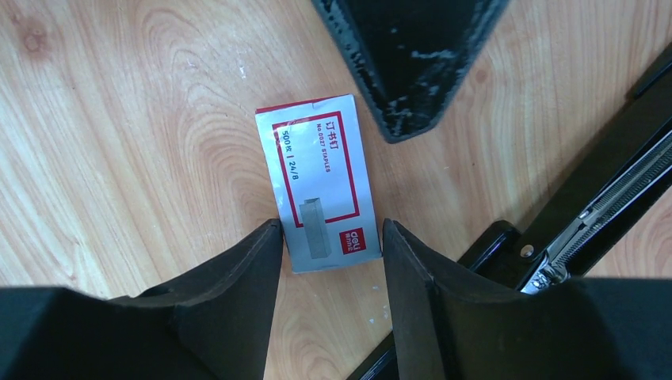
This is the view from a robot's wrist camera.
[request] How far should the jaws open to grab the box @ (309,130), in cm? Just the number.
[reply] 3.8
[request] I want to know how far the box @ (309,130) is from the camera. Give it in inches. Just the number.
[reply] 5.2
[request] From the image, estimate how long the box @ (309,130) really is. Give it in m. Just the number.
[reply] 0.070
